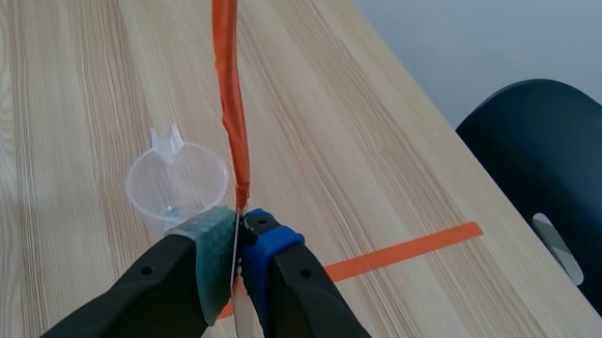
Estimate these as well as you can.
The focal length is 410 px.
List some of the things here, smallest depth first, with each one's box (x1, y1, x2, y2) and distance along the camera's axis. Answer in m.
1. clear plastic cup: [125, 125, 228, 242], 0.431 m
2. orange tape strip: [219, 222, 483, 318], 0.446 m
3. dark blue chair: [457, 80, 602, 314], 0.537 m

